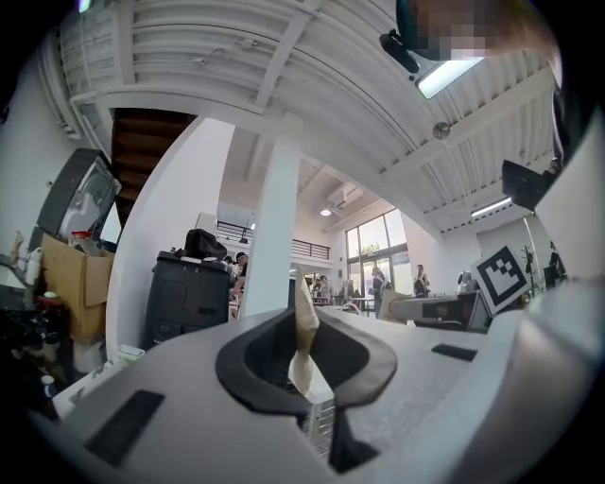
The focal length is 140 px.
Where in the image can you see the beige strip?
(302,332)

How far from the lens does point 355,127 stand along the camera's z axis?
131.3 cm

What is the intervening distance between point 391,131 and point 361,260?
574.6 cm

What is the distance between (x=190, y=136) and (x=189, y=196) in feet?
2.262

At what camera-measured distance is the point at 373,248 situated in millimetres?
6047

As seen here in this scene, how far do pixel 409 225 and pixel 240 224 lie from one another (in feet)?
23.304

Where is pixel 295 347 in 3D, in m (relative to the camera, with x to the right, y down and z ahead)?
(-0.005, 0.082, 0.095)

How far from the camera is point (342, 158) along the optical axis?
1.606 metres

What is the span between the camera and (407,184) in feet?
6.679

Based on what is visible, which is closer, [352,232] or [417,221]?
[417,221]

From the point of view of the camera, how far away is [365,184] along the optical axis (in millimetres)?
1886

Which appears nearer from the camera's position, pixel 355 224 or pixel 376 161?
pixel 376 161

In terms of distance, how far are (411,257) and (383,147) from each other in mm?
4580

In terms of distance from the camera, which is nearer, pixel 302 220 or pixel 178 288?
pixel 178 288

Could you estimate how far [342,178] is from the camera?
5.430 m

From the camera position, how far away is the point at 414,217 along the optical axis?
2.628m

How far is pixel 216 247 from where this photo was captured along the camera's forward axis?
1.058 m

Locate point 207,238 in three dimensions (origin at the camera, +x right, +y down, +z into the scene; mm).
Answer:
(-708, -14, 954)
